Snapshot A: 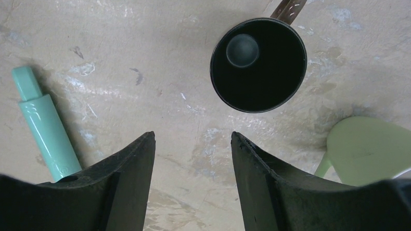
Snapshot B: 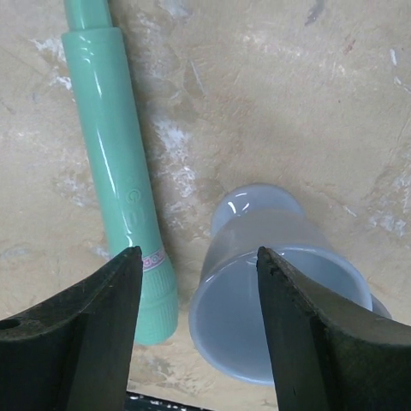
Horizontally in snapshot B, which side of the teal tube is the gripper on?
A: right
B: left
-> A: right
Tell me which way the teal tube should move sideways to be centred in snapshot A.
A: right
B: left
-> A: right
